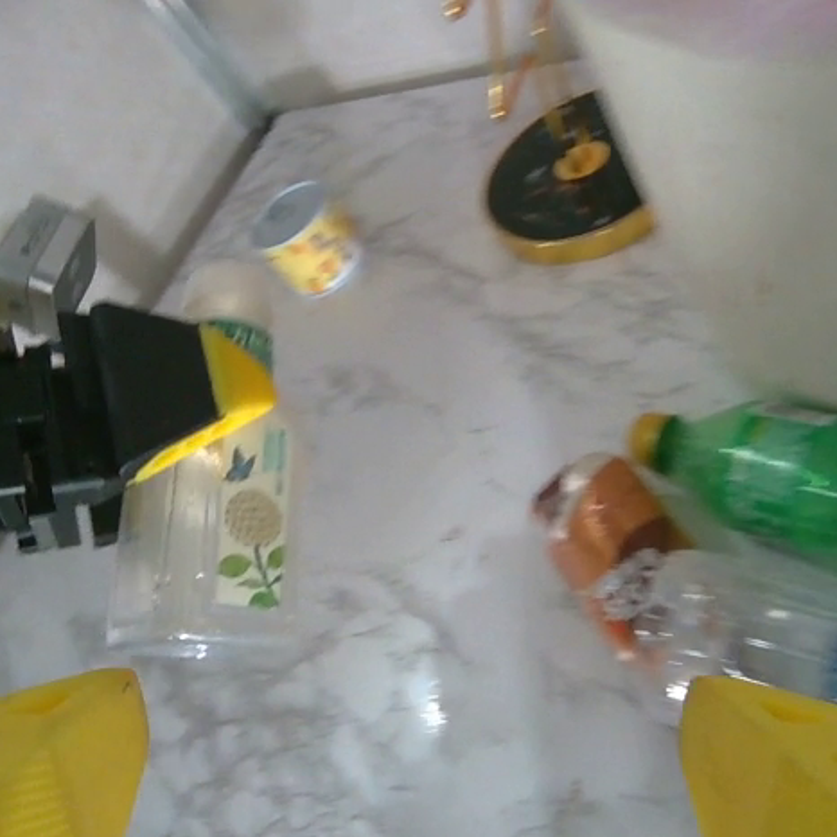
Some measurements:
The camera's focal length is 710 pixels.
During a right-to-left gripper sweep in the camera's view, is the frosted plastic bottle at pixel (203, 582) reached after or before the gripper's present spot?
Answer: after
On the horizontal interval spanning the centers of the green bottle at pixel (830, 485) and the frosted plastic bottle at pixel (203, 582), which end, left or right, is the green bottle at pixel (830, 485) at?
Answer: right
